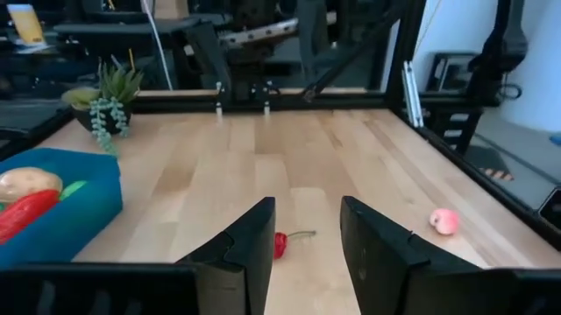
What's the camera depth reading for the tan potato? -> 283 millimeters
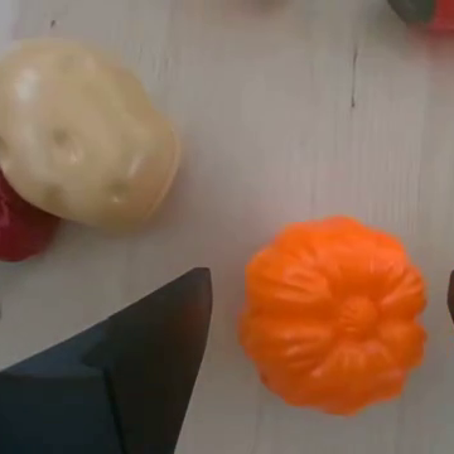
What's the camera depth reading for the orange pumpkin? -> 99 millimeters
